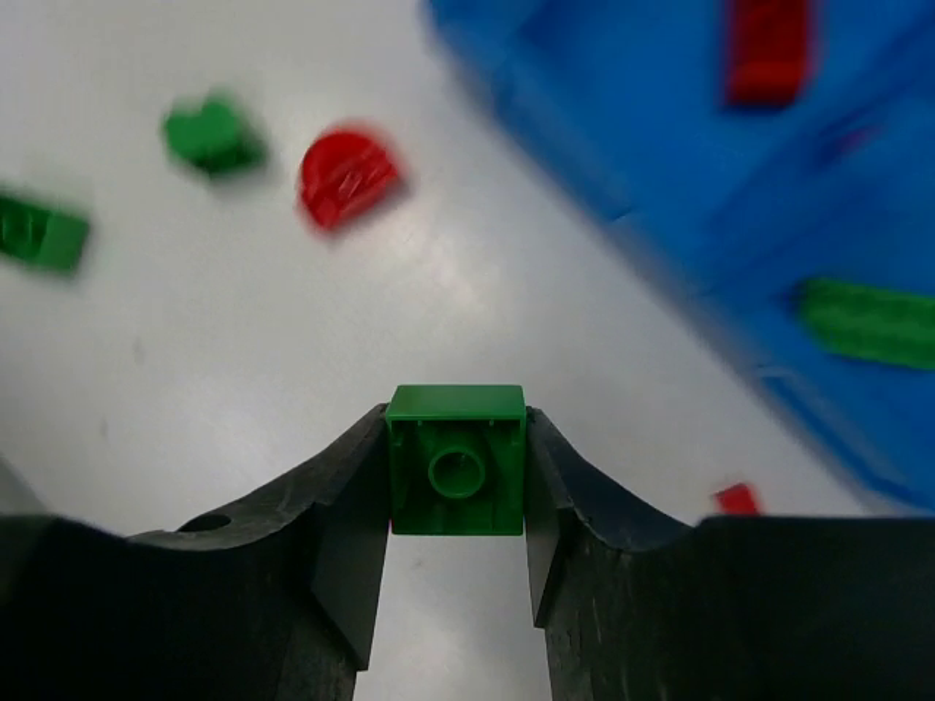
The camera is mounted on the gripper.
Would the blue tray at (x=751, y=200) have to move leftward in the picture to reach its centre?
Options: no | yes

yes

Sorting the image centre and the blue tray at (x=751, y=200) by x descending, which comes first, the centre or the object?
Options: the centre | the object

the object

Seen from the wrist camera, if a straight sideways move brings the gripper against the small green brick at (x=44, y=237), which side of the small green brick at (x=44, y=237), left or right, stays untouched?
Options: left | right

left

